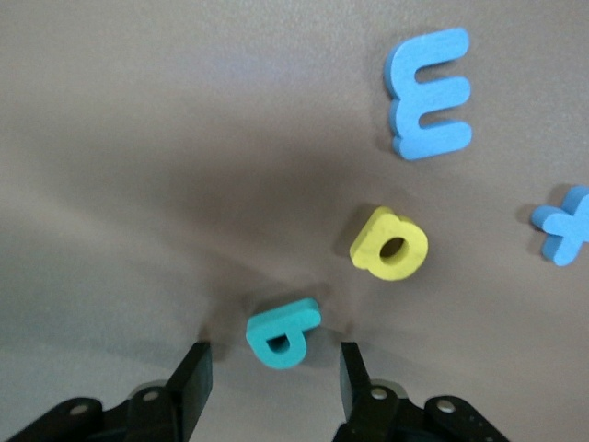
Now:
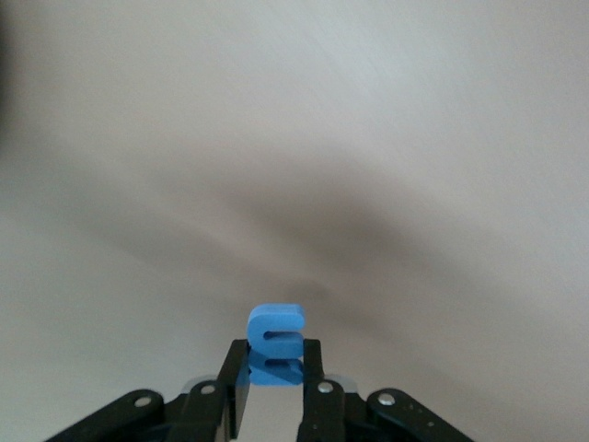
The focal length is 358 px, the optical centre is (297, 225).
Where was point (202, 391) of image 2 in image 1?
on the gripper
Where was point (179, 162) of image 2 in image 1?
out of view
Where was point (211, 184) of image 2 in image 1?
out of view
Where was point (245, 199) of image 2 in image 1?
out of view
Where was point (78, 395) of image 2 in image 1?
out of view
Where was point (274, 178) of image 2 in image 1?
out of view
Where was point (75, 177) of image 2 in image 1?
out of view
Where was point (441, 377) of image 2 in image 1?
[545, 42]
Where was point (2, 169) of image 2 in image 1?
out of view
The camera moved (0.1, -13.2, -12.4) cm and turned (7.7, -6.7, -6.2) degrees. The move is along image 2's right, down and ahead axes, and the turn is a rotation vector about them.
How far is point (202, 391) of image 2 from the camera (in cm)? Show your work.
Same point in image 1: it moves with the camera, so can't triangulate
Depth by eye ≈ 11.6 cm
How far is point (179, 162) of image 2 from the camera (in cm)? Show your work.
Same point in image 1: out of view, so can't triangulate
Depth by eye ≈ 21.5 cm
